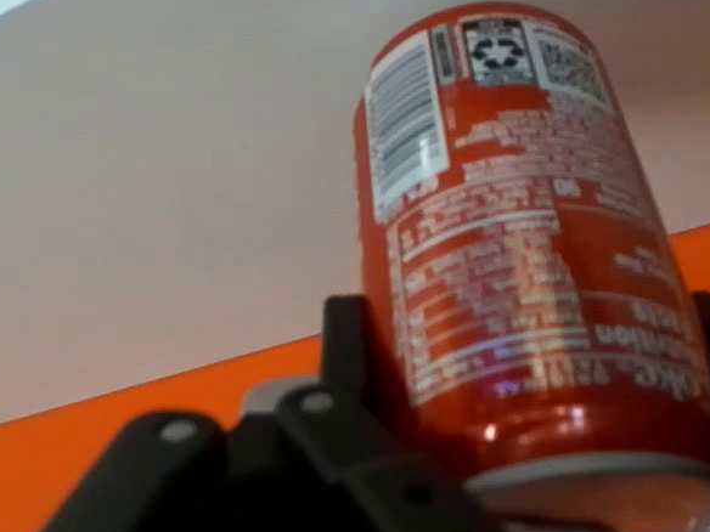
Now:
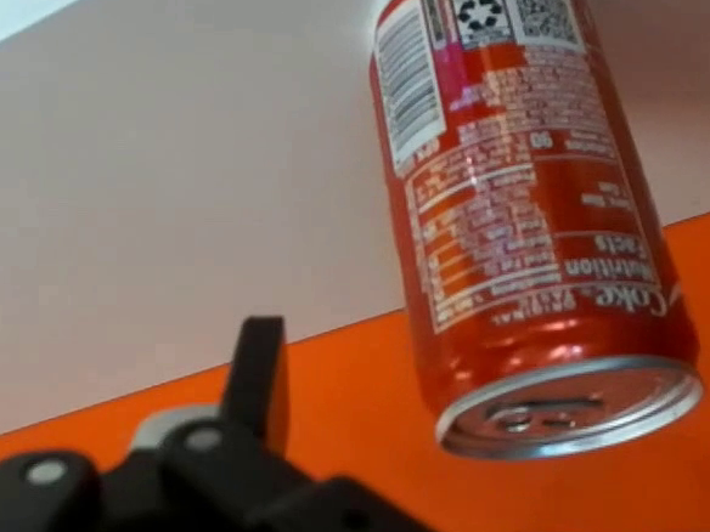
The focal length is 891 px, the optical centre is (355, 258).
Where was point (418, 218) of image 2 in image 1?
[402, 266]
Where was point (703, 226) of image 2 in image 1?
[702, 238]
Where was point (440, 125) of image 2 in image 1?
[441, 162]
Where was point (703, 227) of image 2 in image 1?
[702, 239]
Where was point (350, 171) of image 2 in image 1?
[334, 182]
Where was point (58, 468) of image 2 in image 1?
on the gripper
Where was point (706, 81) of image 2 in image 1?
out of view
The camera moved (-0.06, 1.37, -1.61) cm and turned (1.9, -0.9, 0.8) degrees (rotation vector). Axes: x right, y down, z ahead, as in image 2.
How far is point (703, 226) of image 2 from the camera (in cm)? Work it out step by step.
In image 1: (702, 238)
Lens distortion: small
With the camera's turn undone = (702, 238) rotated by (-1.9, 0.9, -0.8) degrees = (718, 263)
Shift in y = 263 - 226 = 37 px
Pixels from centre = 263 - 258 = 5 px
Depth = (focal length * move down - pixels from centre * move ahead) / shift = (891 * 1.37 - 5 * (-1.61)) / 37 = (1220.67 - (-8.05)) / 37 = 1228.72 / 37 = 33.2 cm
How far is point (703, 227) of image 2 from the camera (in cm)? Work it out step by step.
In image 1: (702, 239)
Lens distortion: small
With the camera's turn undone = (702, 239) rotated by (-1.9, 0.9, -0.8) degrees = (718, 264)
Shift in y = 264 - 227 = 37 px
Pixels from centre = 264 - 258 = 6 px
Depth = (focal length * move down - pixels from centre * move ahead) / shift = (891 * 1.37 - 6 * (-1.61)) / 37 = (1220.67 - (-9.66)) / 37 = 1230.33 / 37 = 33.3 cm
